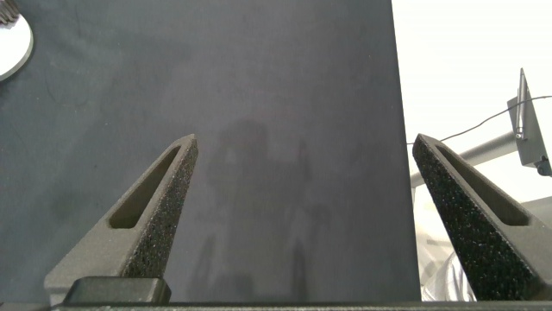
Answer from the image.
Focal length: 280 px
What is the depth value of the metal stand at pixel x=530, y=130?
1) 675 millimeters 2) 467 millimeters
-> 2
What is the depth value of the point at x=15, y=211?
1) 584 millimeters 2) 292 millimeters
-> 2
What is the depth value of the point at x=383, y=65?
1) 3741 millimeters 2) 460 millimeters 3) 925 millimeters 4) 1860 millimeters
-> 2
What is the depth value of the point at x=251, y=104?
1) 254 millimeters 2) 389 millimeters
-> 2
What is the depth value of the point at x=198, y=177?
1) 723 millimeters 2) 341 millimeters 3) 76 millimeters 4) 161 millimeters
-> 2
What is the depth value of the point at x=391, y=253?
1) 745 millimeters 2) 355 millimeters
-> 2
